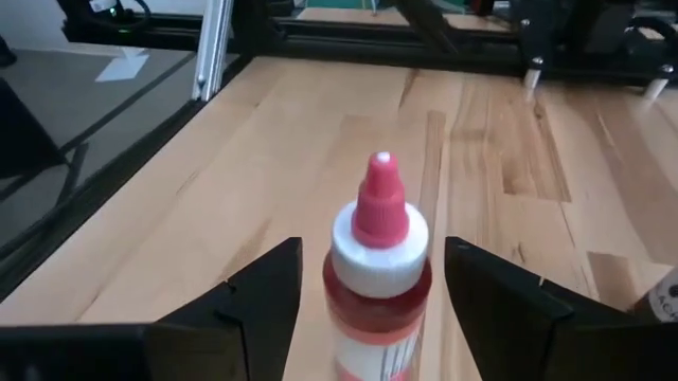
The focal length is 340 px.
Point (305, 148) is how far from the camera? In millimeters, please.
279 millimeters from the camera.
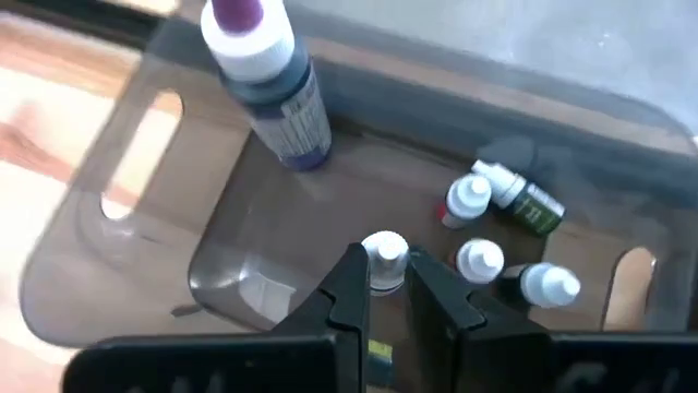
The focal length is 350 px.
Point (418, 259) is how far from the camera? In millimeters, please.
92 millimeters from the camera.
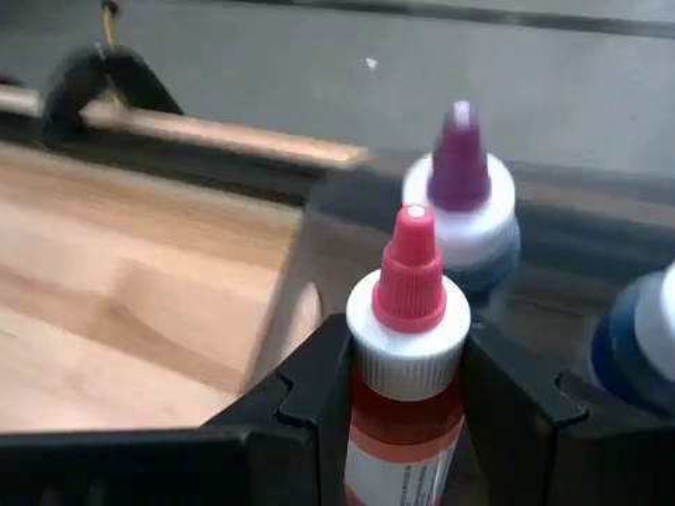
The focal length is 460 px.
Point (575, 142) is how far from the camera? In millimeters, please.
1203 millimeters from the camera.
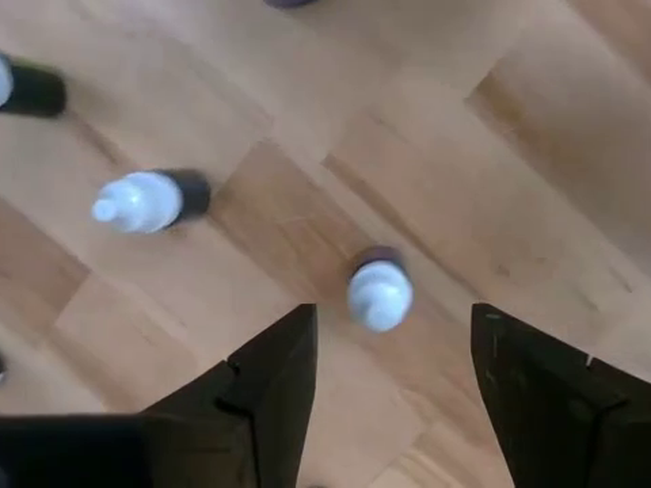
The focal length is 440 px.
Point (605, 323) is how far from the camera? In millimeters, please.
144 millimeters from the camera.
